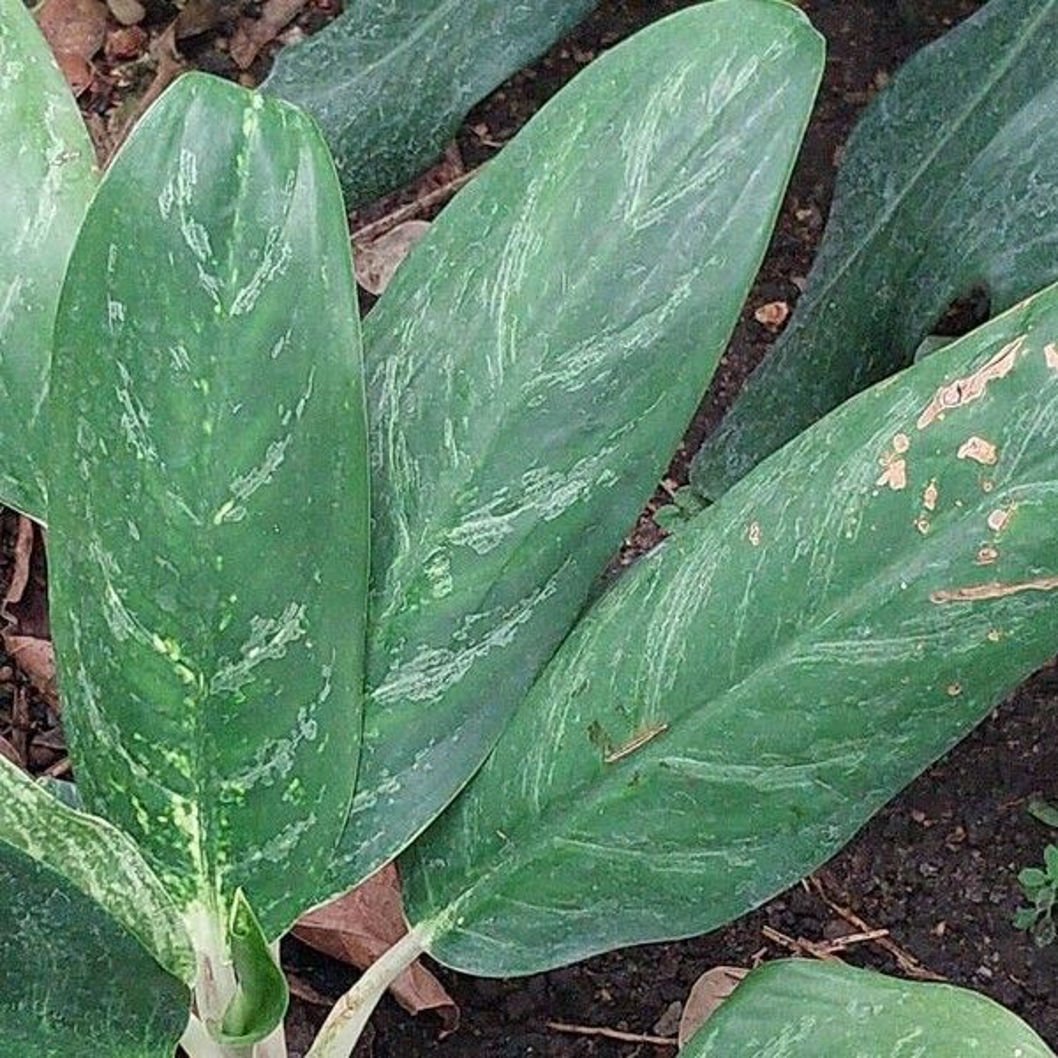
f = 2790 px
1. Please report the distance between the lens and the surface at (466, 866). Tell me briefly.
48.1 centimeters, roughly.
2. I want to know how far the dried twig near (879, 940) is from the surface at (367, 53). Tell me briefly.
Straight line: 23.1 centimeters.
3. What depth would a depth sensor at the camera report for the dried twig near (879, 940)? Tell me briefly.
Roughly 61.4 centimeters from the viewpoint.
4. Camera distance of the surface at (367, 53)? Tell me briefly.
Around 63.9 centimeters.
